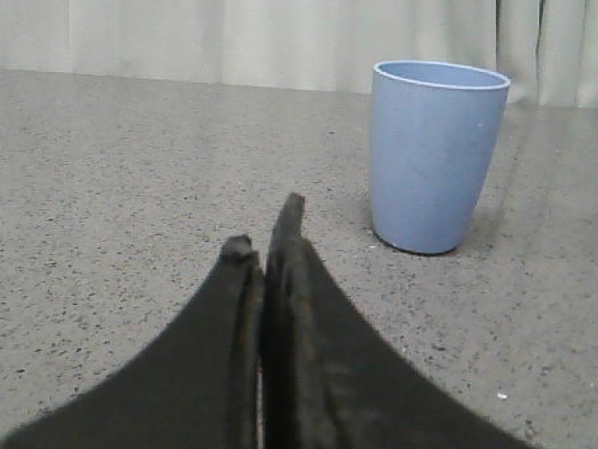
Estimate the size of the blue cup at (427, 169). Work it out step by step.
Actual size ≈ 12.3 cm
Endpoints: (415, 252), (443, 63)
Size in the image = √((443 − 415)² + (252 − 63)²) = 191 px
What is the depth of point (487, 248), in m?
0.407
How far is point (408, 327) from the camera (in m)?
0.314
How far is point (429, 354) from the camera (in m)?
0.294
